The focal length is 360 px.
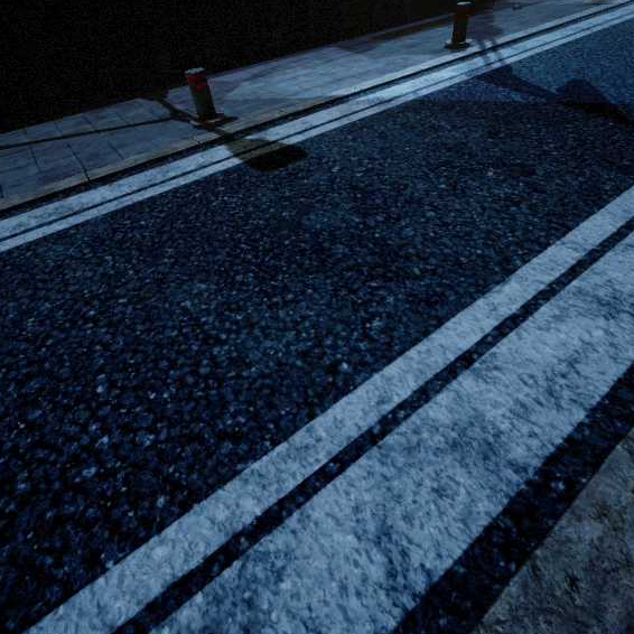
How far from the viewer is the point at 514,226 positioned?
96.9 inches

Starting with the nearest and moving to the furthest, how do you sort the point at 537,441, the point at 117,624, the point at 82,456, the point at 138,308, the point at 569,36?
1. the point at 117,624
2. the point at 537,441
3. the point at 82,456
4. the point at 138,308
5. the point at 569,36

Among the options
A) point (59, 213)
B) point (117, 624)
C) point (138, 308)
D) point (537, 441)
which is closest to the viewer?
point (117, 624)

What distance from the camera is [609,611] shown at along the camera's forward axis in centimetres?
110

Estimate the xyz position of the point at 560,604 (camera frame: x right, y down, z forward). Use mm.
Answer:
(730, 858, 1122)

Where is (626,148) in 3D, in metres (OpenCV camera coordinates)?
(2.70, -1.48, 3.09)

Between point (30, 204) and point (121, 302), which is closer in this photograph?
point (121, 302)

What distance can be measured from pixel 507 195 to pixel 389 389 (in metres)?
2.01

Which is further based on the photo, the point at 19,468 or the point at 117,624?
the point at 19,468

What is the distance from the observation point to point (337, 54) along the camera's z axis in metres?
6.82

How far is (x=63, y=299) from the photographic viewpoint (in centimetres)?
236

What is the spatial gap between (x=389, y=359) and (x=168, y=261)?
172cm

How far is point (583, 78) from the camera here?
14.6 feet

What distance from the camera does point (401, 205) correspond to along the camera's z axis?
2.78m

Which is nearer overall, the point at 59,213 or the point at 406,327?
the point at 406,327

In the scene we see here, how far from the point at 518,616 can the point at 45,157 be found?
5.82 m

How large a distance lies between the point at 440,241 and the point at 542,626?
6.41ft

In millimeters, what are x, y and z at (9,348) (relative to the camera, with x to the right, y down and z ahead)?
(-1803, 183, 2095)

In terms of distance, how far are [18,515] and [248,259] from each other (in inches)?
68.1

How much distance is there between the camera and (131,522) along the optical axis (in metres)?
1.40

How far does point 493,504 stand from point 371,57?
7.39 metres

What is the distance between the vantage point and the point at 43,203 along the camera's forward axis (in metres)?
3.47

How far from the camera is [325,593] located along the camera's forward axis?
1210mm
